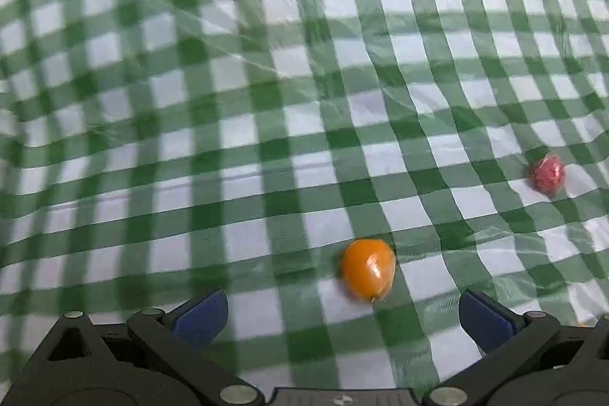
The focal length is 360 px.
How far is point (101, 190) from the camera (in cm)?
27.5
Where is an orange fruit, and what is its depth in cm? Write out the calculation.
Pixel: (369, 270)
Endpoints: (360, 300), (373, 239)
Size in pixels = √((373 - 360)² + (300 - 239)²) = 62 px
Physical size ≈ 4.1 cm
Distance from the camera = focal length · physical size / size in pixels = 360 · 4.1 / 62 = 23.8 cm
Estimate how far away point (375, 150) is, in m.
0.31
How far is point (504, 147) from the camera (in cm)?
31.4
